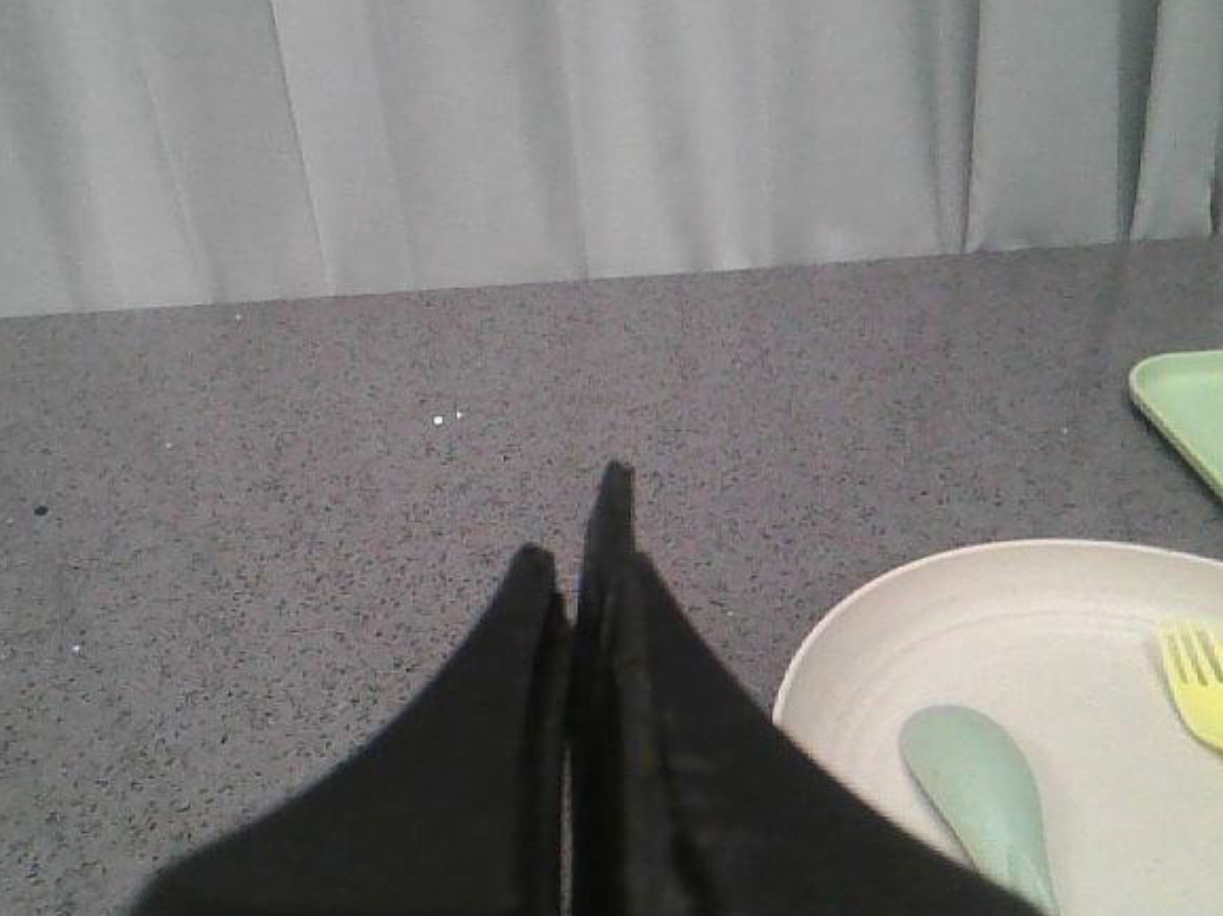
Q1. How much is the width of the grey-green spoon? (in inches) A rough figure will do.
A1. Looks like 1 in.

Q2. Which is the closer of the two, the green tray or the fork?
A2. The fork is nearer.

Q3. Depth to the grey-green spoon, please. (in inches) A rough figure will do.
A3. Approximately 13 in.

